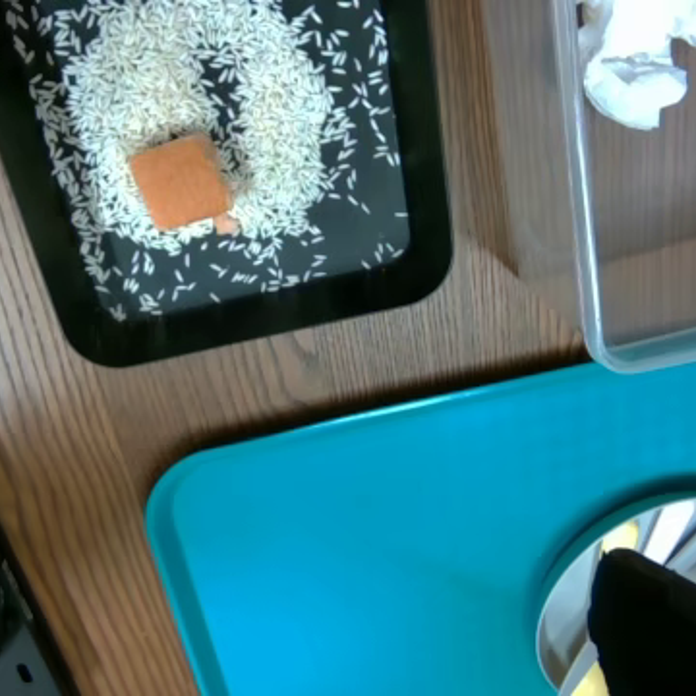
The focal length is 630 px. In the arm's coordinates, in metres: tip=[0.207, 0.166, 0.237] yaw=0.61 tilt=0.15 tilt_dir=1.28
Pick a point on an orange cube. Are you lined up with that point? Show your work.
Orange cube: at (174, 171)
Where the gripper would land: (238, 248)
Offset right in the image ≈ -0.029 m
Offset up in the image ≈ 0.040 m
Image right, in the arm's axes = (cos(yaw), sin(yaw)) = (cos(0.61), sin(0.61)) = (0.820, 0.573)
Image up, in the arm's axes = (-sin(yaw), cos(yaw)) = (-0.573, 0.820)
Move = offset right · image right + offset up · image up = -0.029 · (0.820, 0.573) + 0.040 · (-0.573, 0.820) = (-0.047, 0.016) m
Target = tip + move = (0.207, 0.166) + (-0.047, 0.016) = (0.160, 0.182) m
Length of the move = √((-0.047)² + 0.016²) = 0.050 m
Lined up (within 0.02 m)? 0.050 ≥ 0.02, so no
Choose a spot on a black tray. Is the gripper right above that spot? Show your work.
Black tray: at (132, 341)
Where the gripper would land: (238, 248)
Offset right in the image ≈ -0.056 m
Offset up in the image ≈ -0.046 m
Image right, in the arm's axes = (cos(yaw), sin(yaw)) = (cos(0.61), sin(0.61)) = (0.820, 0.573)
Image up, in the arm's axes = (-sin(yaw), cos(yaw)) = (-0.573, 0.820)
Move = offset right · image right + offset up · image up = -0.056 · (0.820, 0.573) + (-0.046) · (-0.573, 0.820) = (-0.020, -0.070) m
Target = tip + move = (0.207, 0.166) + (-0.020, -0.070) = (0.187, 0.096) m
Length of the move = √((-0.020)² + (-0.070)²) = 0.073 m
Lined up (within 0.02 m)? 0.073 ≥ 0.02, so no
